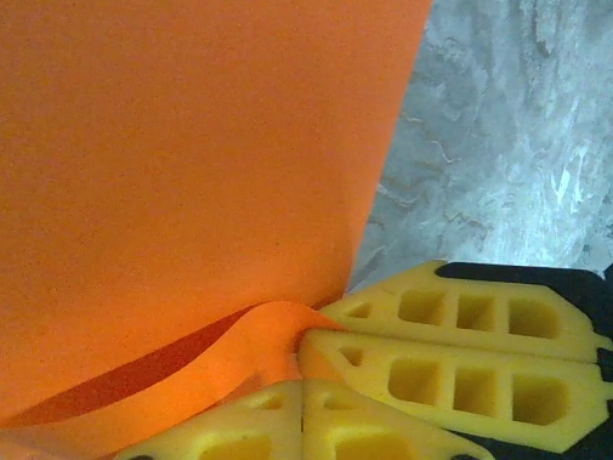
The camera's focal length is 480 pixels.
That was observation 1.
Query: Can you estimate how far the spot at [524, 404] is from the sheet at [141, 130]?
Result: Best guess: 9.2 cm.
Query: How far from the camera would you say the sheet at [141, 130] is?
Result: I'd say 6.7 cm.
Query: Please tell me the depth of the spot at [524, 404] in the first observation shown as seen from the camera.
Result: The depth is 10.0 cm.
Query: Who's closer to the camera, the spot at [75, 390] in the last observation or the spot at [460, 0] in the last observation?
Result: The spot at [75, 390] in the last observation is nearer.
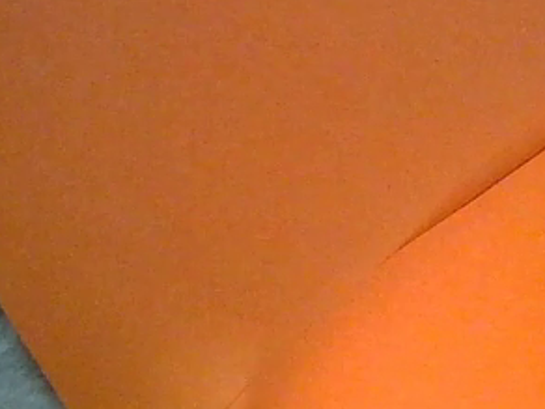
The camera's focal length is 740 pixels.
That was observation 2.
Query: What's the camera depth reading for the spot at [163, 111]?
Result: Roughly 7.5 cm from the viewpoint.
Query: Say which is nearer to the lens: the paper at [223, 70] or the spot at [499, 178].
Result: The paper at [223, 70] is closer.
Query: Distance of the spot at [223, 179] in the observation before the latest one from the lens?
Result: It's 8.2 cm away.
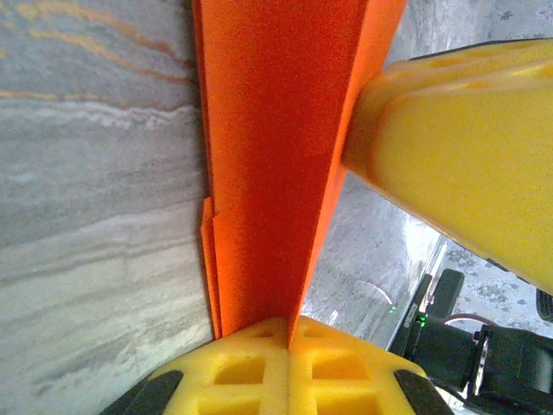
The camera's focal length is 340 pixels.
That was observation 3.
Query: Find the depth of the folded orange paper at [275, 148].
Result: Looks like 5.9 cm.
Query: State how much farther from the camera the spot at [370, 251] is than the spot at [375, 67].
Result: By about 10.8 cm.
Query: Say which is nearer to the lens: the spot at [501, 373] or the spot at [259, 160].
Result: Pretty sure it's the spot at [259, 160].
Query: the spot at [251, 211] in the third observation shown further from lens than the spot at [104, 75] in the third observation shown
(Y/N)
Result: Y
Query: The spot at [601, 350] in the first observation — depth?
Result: The camera is 10.0 cm from the spot at [601, 350] in the first observation.
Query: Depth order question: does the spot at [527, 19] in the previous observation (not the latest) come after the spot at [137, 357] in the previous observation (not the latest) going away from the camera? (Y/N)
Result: Y
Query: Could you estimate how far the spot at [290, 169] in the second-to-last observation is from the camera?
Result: The spot at [290, 169] in the second-to-last observation sits about 8.5 cm away.
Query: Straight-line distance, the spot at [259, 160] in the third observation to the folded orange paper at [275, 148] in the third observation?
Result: Best guess: 0.4 cm.
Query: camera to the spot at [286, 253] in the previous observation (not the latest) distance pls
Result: Approximately 8.6 cm.
